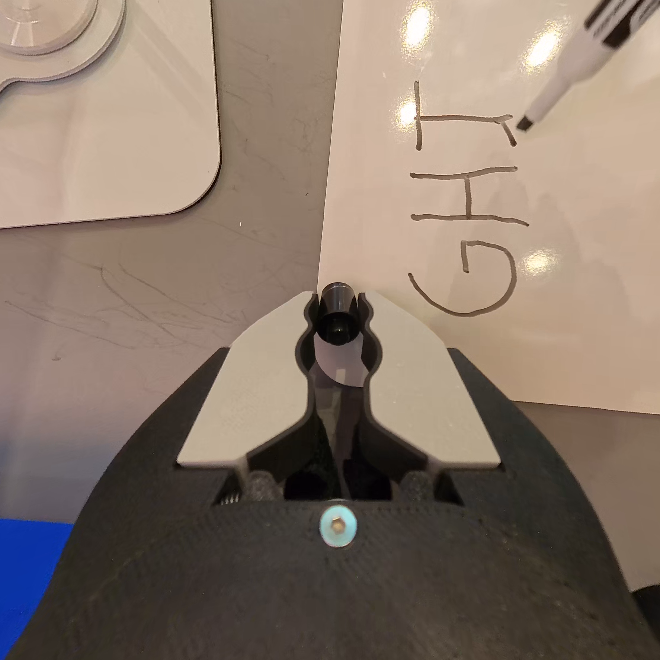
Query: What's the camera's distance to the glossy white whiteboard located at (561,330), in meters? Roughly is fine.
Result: 0.14 meters
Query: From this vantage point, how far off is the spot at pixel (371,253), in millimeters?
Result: 147 millimeters
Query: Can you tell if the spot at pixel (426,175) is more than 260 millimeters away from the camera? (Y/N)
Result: N
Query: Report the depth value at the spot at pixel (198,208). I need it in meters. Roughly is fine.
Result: 0.15 meters
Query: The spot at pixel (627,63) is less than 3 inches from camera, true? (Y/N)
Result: N
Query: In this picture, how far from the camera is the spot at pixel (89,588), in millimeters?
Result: 48 millimeters
